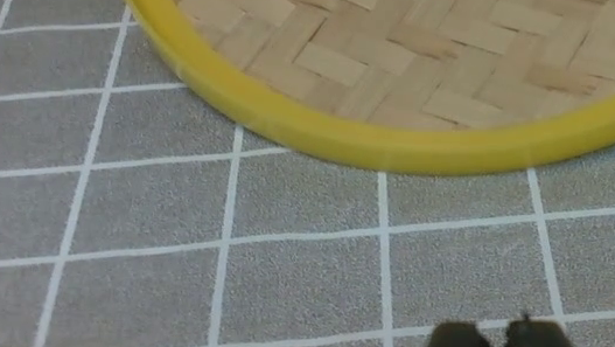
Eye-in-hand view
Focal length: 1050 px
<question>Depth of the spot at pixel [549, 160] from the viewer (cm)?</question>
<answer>Around 32.3cm.</answer>
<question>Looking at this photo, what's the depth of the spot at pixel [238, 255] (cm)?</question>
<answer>Around 31.7cm.</answer>
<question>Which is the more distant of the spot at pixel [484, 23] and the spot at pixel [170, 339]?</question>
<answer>The spot at pixel [484, 23].</answer>
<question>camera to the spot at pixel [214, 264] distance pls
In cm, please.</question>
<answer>Around 31.5cm.</answer>
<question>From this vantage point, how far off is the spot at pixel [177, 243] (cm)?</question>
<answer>Around 32.3cm.</answer>
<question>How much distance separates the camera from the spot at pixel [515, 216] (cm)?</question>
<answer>Around 31.1cm.</answer>
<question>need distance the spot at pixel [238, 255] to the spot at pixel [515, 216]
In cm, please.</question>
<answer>Around 8.2cm.</answer>
